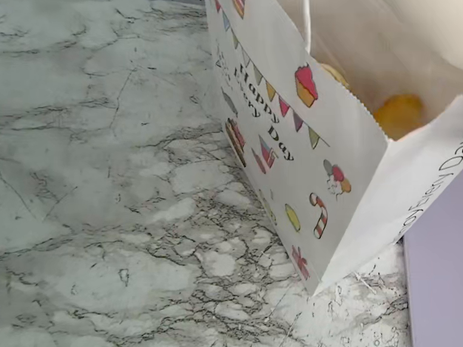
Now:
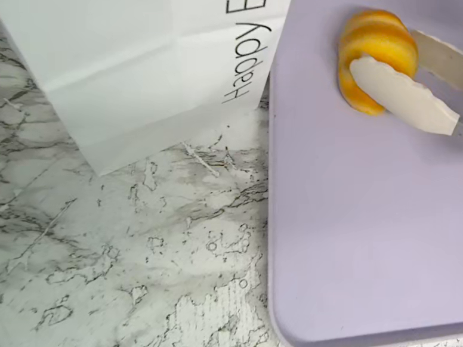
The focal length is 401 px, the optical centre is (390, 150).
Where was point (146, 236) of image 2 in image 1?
[339, 336]
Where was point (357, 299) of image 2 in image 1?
out of view
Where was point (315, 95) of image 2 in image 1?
[430, 231]
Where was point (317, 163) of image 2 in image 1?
[436, 281]
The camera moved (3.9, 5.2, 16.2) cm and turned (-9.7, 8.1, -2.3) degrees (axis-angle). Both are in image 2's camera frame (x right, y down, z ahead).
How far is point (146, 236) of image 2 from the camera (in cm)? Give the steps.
Match in image 1: (339, 336)
Lens distortion: small, but non-square pixels can throw off triangulation
Depth ≈ 25.0 cm
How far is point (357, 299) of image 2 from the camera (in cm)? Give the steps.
Match in image 1: out of view, so can't triangulate
Depth ≈ 29.0 cm
